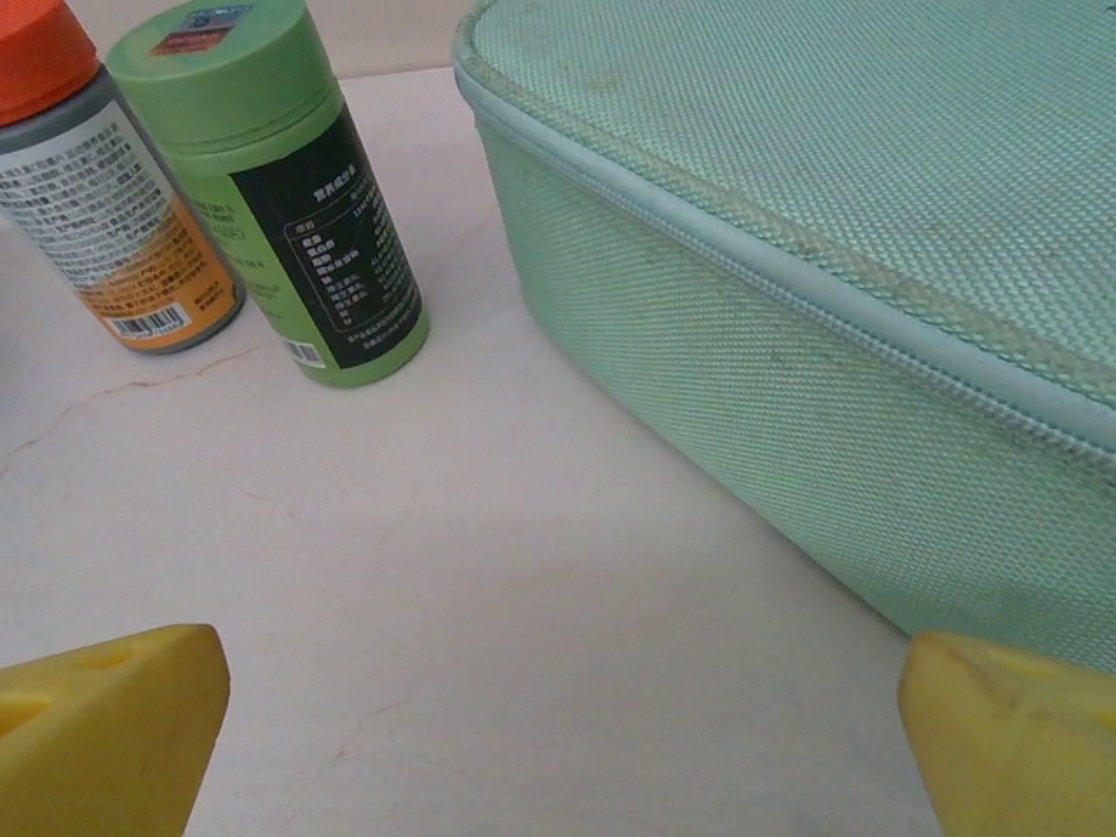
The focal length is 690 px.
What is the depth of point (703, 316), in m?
0.141
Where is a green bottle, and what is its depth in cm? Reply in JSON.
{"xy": [231, 86], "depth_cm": 15.2}
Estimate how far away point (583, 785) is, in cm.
14.5
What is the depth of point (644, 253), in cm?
14.5
